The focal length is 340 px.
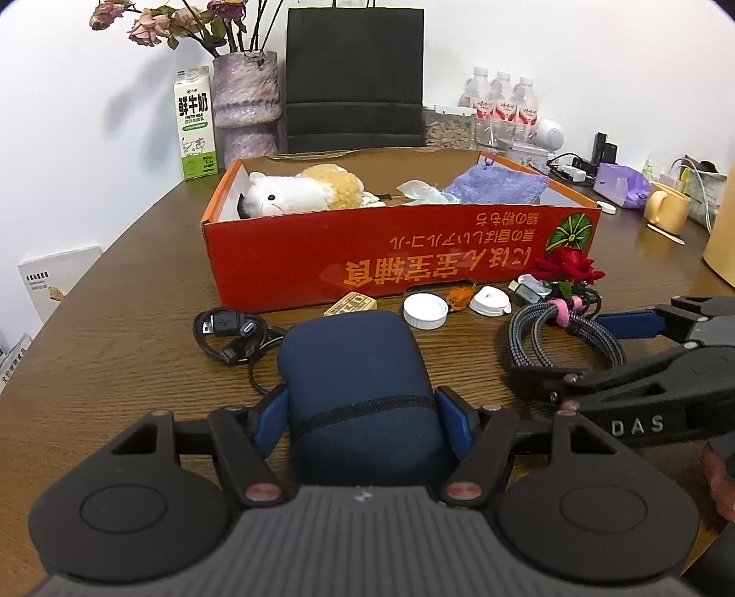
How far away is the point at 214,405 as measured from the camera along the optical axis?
0.171 meters

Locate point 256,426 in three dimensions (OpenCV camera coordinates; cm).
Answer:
(-3.5, 3.8, 10.2)

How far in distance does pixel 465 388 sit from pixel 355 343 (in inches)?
2.91

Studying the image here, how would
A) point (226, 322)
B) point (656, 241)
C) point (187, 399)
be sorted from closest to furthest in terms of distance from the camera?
point (187, 399)
point (226, 322)
point (656, 241)

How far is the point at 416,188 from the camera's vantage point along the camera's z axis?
1.328 ft

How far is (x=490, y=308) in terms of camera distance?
232 millimetres

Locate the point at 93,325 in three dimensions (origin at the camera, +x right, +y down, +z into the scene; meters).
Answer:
(-0.228, 0.016, 0.222)

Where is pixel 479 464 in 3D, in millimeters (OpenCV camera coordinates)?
(26, 35, 69)

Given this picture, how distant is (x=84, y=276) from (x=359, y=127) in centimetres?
51.8

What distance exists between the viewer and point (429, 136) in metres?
0.609

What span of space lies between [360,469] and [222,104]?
2.114 ft

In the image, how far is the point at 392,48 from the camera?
0.494 metres

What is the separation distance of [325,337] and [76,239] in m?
0.995

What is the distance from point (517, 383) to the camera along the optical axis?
0.172 m

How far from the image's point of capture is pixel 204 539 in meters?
0.043

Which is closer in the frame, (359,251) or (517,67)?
(359,251)

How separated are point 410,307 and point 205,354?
139mm

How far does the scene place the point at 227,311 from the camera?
216 millimetres

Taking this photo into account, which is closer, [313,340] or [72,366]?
[313,340]

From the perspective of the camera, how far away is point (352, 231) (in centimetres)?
21.2

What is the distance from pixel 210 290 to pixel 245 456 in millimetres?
222

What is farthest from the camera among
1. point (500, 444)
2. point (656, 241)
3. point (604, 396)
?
point (656, 241)

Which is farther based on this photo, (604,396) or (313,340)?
(313,340)
